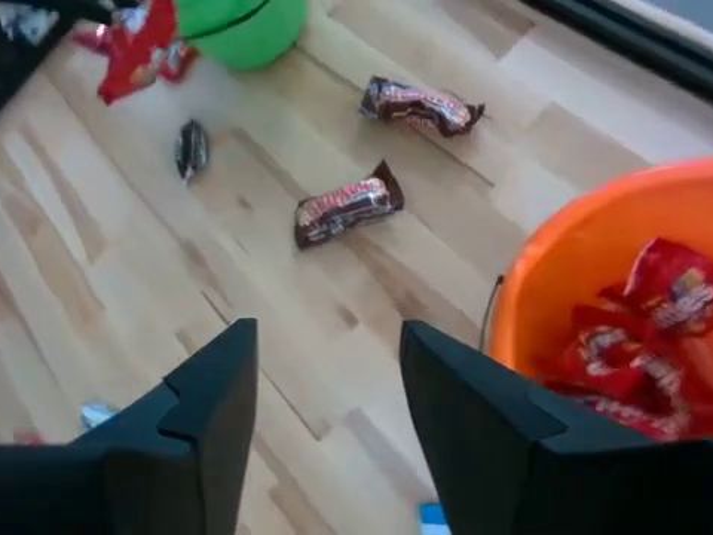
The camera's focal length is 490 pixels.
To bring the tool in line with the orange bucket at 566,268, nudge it right.
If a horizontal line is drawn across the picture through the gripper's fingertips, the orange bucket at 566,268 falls above it.
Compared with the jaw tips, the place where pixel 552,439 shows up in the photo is lower.
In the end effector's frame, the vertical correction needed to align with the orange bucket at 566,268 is 1.3 inches down.
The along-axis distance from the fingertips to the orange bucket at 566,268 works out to 5.4 inches.
